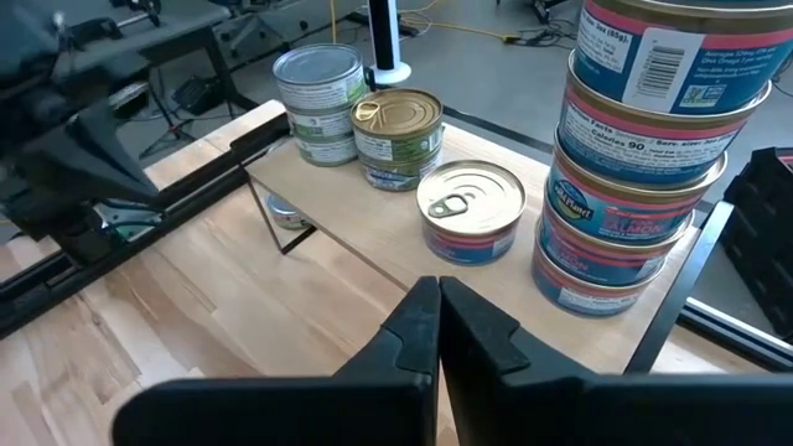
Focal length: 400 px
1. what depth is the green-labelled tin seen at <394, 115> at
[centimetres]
36.7 centimetres
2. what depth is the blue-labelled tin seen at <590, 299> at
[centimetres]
27.0 centimetres
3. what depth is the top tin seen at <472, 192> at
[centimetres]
32.5 centimetres
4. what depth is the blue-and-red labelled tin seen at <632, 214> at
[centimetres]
20.5 centimetres
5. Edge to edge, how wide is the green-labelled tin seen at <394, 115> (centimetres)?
7.7 centimetres
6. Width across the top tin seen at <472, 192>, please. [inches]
3.4 inches
